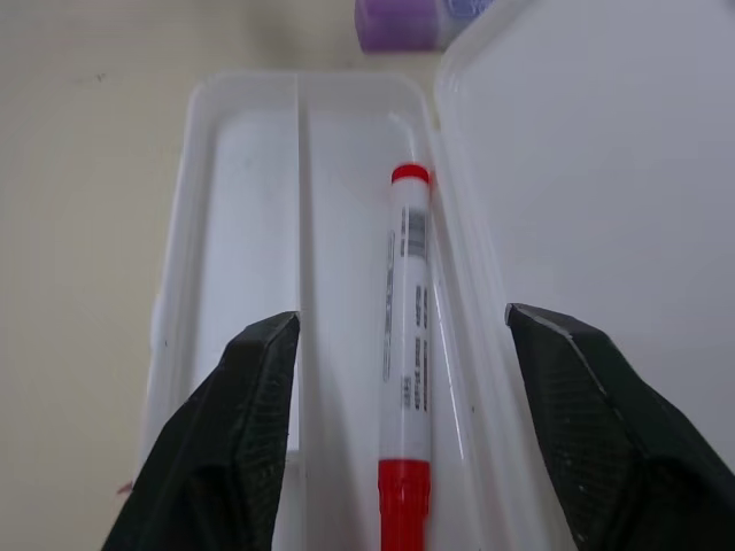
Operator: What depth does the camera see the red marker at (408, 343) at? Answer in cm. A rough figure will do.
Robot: 14
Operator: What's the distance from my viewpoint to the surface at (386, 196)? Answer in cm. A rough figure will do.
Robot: 17
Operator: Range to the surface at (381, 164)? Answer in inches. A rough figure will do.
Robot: 7
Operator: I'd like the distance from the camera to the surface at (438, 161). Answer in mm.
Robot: 169
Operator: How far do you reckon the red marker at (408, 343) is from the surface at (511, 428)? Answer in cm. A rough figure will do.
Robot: 4
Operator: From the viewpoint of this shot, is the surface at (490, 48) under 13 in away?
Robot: Yes
